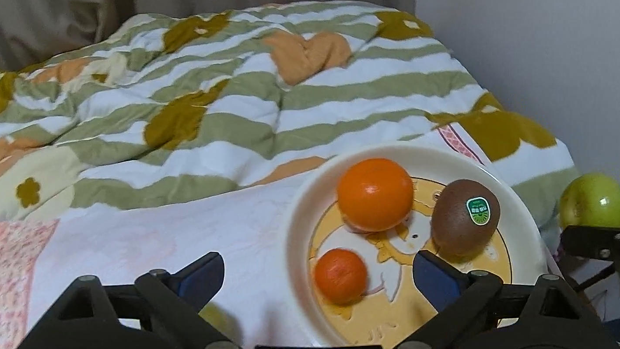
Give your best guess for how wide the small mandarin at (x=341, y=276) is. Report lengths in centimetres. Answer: Roughly 3.5 cm.
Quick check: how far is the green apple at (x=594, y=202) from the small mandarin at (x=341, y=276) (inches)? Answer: Roughly 6.5 in.
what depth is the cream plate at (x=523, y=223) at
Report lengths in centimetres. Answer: Roughly 22.5 cm.
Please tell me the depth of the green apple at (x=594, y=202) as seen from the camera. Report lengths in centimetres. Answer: Roughly 13.7 cm.
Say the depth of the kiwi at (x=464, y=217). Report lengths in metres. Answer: Roughly 0.214 m.
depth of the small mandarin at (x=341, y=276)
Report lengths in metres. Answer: Roughly 0.200 m.
